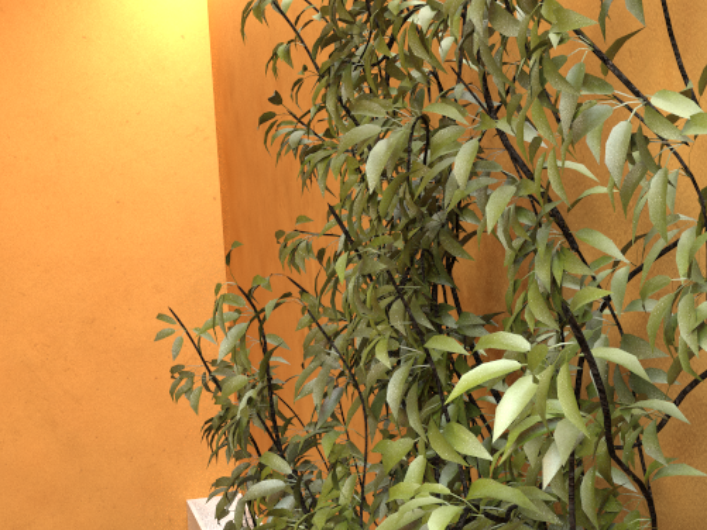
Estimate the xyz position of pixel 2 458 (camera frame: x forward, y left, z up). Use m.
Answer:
(5.42, 1.53, -0.84)

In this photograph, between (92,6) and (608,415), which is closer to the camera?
(608,415)

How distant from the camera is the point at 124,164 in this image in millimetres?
5476

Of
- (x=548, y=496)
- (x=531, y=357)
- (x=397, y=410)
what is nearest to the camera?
(x=531, y=357)

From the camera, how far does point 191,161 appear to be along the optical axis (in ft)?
18.2

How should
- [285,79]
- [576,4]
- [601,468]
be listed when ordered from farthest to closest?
[285,79], [576,4], [601,468]

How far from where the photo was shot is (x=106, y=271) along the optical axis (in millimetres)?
5487

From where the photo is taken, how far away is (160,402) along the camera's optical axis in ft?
18.3

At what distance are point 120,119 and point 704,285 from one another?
4.47 metres

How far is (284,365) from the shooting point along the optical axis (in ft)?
14.7

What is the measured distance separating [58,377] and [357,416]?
2.35 metres

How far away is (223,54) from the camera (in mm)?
5207

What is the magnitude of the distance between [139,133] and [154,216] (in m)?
0.37

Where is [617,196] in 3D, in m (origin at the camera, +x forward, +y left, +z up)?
(1.88, -0.39, 0.10)

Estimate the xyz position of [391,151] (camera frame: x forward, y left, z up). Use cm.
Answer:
(159, -5, 14)

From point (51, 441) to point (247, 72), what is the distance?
1.93 metres

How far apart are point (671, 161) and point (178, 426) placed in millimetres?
4172

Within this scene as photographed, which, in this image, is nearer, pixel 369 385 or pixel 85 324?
pixel 369 385

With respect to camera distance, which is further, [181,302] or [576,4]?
[181,302]

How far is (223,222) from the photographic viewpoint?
18.3ft

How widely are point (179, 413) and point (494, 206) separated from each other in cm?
424

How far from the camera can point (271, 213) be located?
4.47 metres

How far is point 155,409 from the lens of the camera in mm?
5582
